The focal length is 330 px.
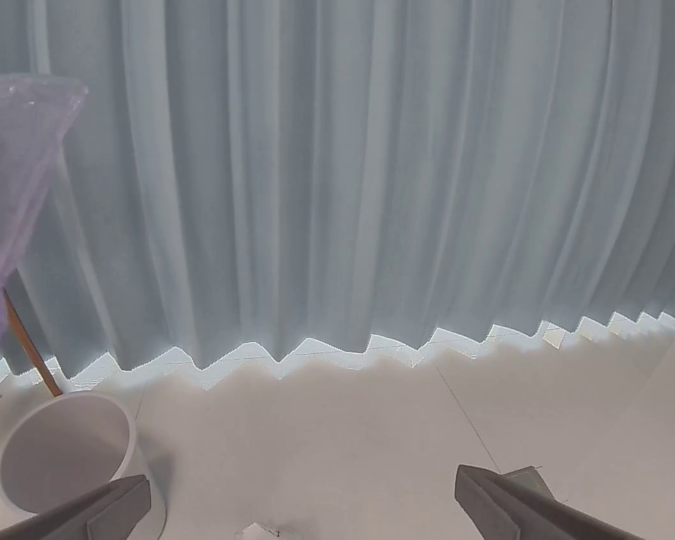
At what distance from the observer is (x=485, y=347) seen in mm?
886

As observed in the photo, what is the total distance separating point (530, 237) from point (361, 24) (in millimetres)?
607

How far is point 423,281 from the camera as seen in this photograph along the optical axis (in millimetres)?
801

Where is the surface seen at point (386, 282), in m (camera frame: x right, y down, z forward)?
(0.116, 0.029, 0.791)

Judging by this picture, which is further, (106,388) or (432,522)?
(106,388)

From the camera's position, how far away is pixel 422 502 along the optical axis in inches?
19.70

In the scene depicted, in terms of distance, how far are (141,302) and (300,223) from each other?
0.42 m

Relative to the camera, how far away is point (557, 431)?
622 mm

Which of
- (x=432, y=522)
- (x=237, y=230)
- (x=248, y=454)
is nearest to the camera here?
(x=432, y=522)

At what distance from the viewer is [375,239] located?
0.71m

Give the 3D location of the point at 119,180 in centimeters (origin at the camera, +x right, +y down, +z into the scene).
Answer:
(-43.5, -19.5, 58.6)

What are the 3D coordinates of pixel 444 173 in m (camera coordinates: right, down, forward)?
(0.226, -0.206, 0.693)

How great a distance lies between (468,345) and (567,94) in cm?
67.3

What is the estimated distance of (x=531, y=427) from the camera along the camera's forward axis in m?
0.64

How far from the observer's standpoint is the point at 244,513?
0.47 metres

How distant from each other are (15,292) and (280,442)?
715 millimetres

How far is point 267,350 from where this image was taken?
84.8cm

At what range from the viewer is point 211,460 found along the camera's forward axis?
555 mm

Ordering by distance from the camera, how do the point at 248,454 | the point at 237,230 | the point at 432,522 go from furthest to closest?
the point at 237,230
the point at 248,454
the point at 432,522

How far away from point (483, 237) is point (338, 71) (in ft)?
1.59

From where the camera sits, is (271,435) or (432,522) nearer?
(432,522)

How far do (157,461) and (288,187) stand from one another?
612 mm

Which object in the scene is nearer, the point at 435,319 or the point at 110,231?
the point at 110,231
